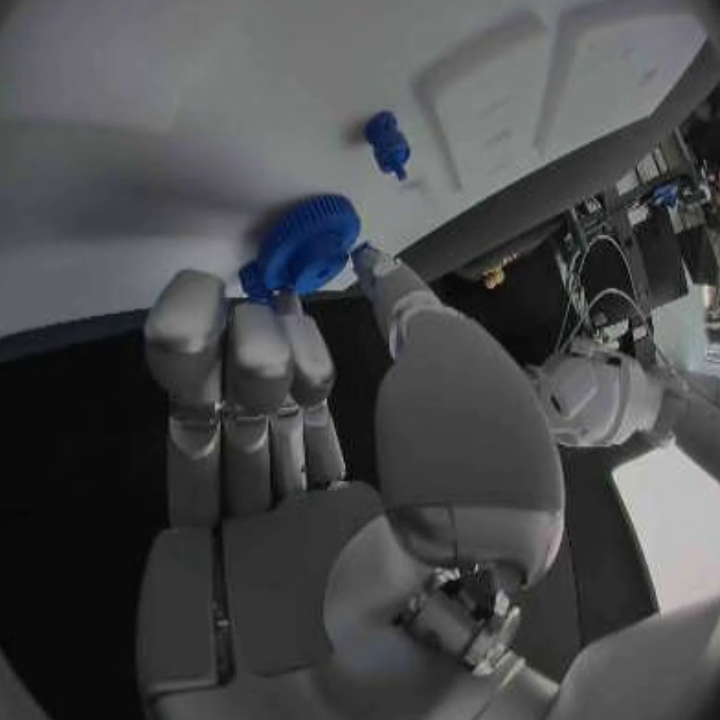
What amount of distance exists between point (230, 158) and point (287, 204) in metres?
0.040

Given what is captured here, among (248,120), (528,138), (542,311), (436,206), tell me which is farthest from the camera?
(542,311)

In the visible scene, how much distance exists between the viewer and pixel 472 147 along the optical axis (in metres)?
0.109

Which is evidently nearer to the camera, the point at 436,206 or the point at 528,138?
the point at 528,138

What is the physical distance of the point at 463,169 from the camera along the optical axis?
13.2 centimetres

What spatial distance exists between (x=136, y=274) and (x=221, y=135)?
3.00 inches

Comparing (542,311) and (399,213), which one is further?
(542,311)

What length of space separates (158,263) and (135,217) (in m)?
0.034

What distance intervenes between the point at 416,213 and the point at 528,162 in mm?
101

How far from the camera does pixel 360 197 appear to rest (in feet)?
0.415

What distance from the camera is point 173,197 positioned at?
65 mm

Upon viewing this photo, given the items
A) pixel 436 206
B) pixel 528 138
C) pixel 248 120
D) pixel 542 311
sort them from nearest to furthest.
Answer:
pixel 248 120 < pixel 528 138 < pixel 436 206 < pixel 542 311

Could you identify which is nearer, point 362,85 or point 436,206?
point 362,85

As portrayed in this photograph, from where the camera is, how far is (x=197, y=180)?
0.066 metres

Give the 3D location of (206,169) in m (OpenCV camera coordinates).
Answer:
(-0.051, -0.051, 0.064)

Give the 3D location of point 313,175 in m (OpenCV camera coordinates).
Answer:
(-0.020, -0.064, 0.094)

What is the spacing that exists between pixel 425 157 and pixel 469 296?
258.5 centimetres

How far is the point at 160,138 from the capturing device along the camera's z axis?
0.145 ft

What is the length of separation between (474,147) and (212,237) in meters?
0.143

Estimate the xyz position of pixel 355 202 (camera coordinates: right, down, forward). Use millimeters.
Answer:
(-2, -71, 130)

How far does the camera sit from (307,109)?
62 millimetres

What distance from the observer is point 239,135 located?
0.059 metres

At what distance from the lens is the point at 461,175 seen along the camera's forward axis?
0.138 metres
